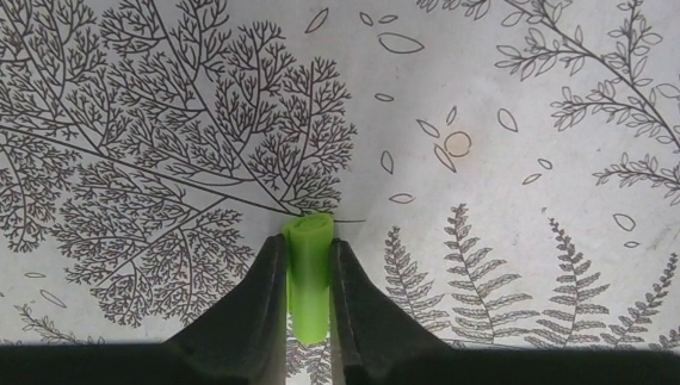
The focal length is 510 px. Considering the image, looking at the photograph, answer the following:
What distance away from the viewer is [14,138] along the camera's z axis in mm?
130

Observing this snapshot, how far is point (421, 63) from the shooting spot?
0.418ft

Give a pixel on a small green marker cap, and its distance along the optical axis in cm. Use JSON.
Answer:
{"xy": [308, 275], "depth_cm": 14.6}

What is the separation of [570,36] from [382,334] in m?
0.090

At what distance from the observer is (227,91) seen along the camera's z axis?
5.03 inches

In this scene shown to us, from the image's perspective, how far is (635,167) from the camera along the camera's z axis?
0.476ft

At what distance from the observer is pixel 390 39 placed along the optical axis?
0.124 meters

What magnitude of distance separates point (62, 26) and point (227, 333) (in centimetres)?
8.7

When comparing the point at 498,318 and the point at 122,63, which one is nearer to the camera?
the point at 122,63

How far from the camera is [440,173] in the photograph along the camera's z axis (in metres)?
0.142

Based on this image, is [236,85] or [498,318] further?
[498,318]

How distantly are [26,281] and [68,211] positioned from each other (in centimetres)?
3.1

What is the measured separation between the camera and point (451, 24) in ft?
0.404

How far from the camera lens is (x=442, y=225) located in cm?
15.1

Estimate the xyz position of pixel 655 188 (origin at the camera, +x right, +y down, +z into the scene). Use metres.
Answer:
(0.090, -0.001, 0.149)

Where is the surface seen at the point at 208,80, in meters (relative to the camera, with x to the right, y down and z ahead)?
(-0.033, -0.028, 0.126)

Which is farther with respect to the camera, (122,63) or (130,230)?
(130,230)

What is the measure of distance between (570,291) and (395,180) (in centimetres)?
7.1
